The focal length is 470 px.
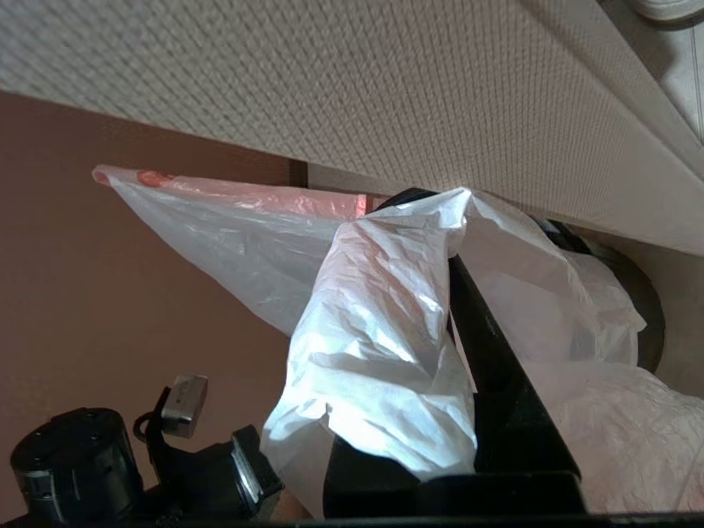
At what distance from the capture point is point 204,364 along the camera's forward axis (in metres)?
0.708

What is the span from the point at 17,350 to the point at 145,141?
1.004 ft

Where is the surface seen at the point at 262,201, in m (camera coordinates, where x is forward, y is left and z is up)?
(0.491, 0.091, 0.065)

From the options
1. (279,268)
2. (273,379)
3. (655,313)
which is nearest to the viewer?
(655,313)

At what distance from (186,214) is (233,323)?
0.248 m

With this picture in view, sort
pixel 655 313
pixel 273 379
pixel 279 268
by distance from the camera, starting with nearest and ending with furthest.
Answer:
pixel 655 313 < pixel 279 268 < pixel 273 379

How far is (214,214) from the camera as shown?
1.723ft

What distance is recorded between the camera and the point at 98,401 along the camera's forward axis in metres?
0.612

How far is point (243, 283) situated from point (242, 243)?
86mm

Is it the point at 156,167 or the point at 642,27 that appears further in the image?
the point at 156,167

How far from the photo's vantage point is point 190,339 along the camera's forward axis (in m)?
0.694

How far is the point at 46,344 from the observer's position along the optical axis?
0.578 m

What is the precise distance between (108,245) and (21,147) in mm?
145

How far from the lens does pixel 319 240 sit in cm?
50.1

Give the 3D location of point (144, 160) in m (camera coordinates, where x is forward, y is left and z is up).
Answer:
(0.668, 0.287, 0.144)

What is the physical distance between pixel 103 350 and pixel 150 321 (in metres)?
0.068

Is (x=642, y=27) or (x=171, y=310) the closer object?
(x=642, y=27)

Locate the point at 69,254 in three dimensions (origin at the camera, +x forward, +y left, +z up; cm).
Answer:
(59.9, 34.8, 1.2)

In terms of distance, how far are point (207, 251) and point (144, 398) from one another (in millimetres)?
225

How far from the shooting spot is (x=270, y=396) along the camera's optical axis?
2.556 feet

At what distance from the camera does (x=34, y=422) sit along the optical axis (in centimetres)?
56.7

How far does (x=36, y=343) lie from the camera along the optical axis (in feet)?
1.876

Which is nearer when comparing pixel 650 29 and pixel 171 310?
pixel 650 29
